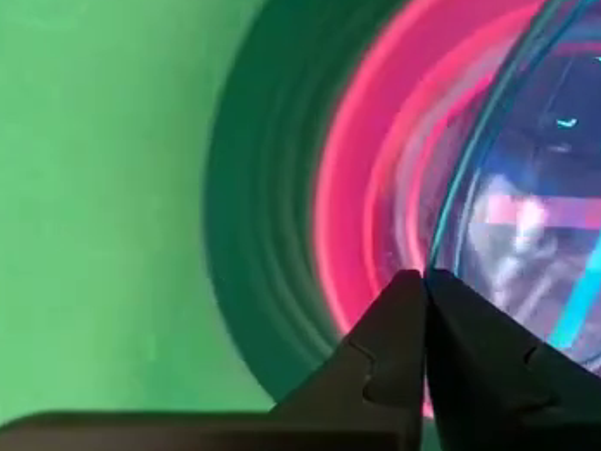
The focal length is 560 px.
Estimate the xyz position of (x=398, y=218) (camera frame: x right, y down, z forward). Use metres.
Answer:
(0.037, -0.003, 0.207)

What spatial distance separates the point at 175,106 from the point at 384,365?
16.4 centimetres

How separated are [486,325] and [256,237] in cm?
15.6

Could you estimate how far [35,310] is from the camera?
233 mm

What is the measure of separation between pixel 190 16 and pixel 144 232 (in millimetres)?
83

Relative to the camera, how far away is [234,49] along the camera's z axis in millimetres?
205

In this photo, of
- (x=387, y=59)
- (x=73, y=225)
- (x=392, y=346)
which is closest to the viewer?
(x=392, y=346)

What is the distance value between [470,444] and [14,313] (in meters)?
0.21

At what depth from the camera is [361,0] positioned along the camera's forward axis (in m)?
0.20

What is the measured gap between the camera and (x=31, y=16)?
0.20 meters

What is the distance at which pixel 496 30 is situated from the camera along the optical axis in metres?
0.19

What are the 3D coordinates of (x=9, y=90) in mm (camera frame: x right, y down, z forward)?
(-100, -47, 205)

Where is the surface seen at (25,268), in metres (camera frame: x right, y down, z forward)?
(-0.104, 0.016, 0.227)

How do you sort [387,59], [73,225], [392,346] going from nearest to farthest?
1. [392,346]
2. [387,59]
3. [73,225]

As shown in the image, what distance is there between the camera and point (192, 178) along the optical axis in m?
0.22

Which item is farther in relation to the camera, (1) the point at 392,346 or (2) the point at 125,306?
(2) the point at 125,306

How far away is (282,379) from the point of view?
0.25 m

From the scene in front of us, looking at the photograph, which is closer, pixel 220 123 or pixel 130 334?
pixel 220 123

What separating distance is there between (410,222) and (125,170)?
0.355 feet

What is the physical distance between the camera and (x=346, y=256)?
0.21m

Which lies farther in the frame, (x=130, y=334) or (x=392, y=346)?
(x=130, y=334)

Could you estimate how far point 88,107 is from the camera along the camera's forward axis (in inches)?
8.21

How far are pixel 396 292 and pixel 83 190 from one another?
0.16 m
